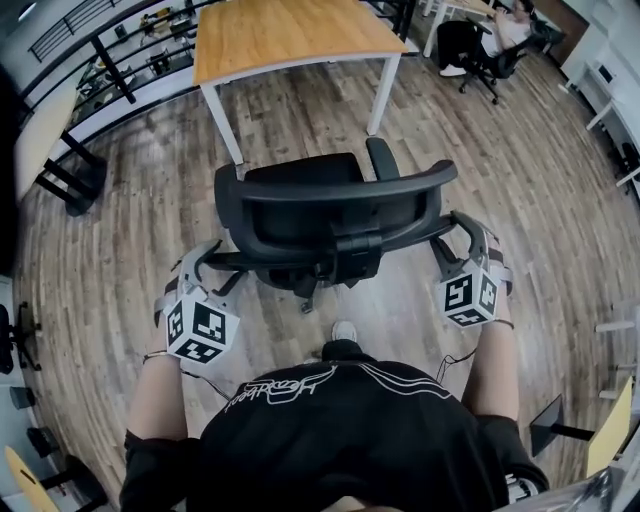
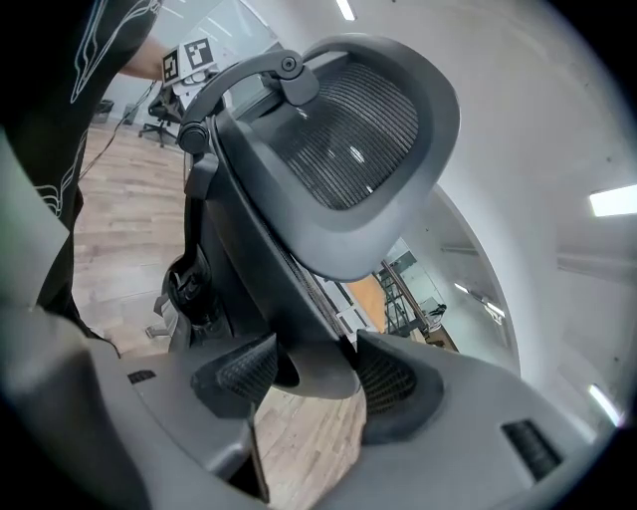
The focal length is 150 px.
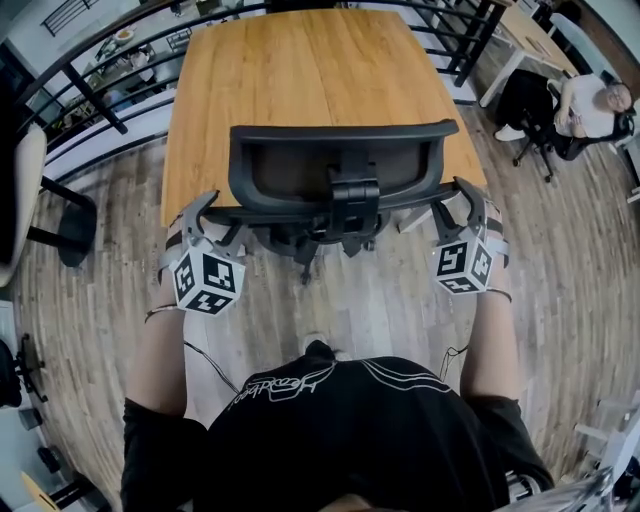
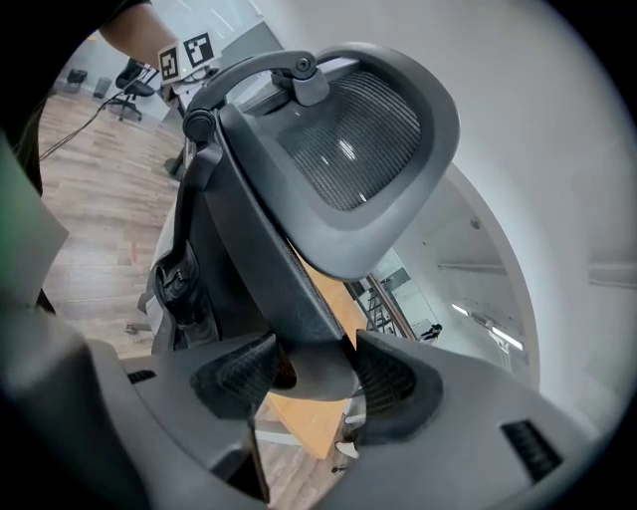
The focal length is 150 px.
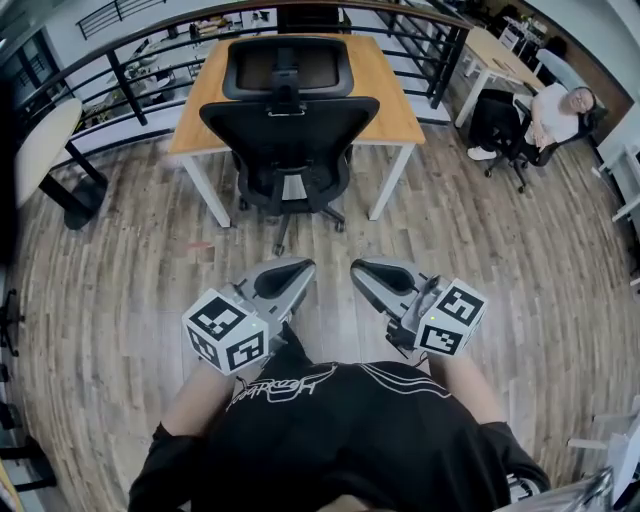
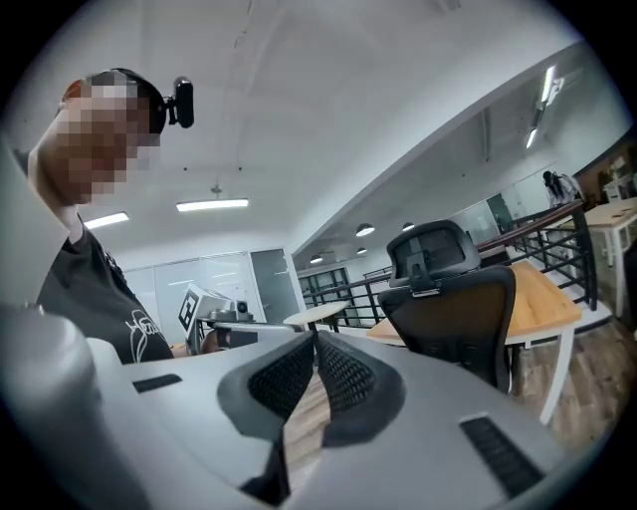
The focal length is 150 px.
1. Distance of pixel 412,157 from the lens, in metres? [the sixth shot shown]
1.46 meters
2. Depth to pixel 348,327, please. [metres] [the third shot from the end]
0.83 meters
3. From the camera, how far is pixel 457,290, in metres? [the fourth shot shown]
4.04 meters
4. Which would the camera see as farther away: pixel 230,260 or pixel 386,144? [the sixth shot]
Pixel 230,260
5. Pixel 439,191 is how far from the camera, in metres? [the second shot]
1.65 meters
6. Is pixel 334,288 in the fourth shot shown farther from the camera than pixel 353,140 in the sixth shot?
No
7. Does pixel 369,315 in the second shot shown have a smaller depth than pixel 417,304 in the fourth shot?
Yes
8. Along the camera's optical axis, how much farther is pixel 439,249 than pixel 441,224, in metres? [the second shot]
1.18 meters
